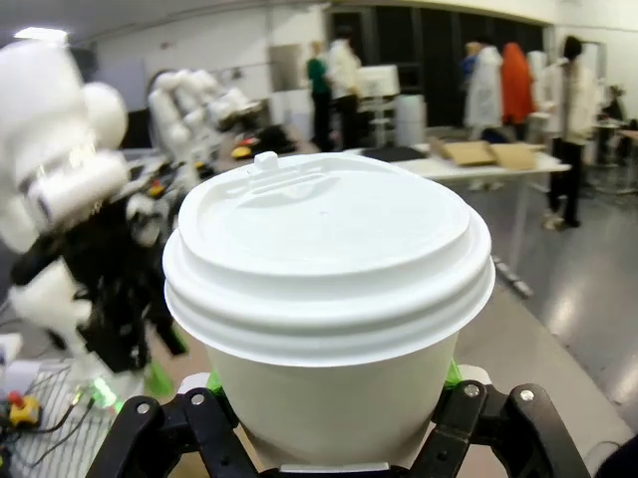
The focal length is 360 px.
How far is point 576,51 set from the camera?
2093mm

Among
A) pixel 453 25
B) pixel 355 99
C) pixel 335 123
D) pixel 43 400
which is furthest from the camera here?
pixel 453 25

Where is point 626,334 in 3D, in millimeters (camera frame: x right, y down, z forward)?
(1909, 539, 1618)

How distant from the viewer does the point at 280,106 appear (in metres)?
6.00

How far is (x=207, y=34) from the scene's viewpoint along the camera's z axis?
204.27 inches

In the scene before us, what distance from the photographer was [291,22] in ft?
17.70

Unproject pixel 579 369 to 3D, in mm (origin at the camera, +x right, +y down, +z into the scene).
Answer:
(1392, 655, 1505)

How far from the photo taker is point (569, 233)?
2.77 meters

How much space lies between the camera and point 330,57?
3779 millimetres

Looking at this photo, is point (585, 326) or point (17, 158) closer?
point (17, 158)

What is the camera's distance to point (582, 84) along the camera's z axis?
7.084ft

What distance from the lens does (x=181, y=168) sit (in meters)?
2.00

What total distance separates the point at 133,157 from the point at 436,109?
18.621 ft

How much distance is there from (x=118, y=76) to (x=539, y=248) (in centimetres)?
632.6

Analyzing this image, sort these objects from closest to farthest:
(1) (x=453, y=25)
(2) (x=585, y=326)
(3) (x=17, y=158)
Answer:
(3) (x=17, y=158) < (2) (x=585, y=326) < (1) (x=453, y=25)

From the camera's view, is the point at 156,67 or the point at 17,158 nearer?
the point at 17,158

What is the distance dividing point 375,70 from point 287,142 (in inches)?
127.59

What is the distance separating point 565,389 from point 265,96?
19.728ft

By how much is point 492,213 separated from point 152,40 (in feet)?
19.00

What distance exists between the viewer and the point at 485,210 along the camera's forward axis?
323.6 cm

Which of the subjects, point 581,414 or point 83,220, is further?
point 581,414

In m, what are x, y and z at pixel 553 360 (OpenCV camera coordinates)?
(1.275, 0.617, 1.617)

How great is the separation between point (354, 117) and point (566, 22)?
16.966 ft
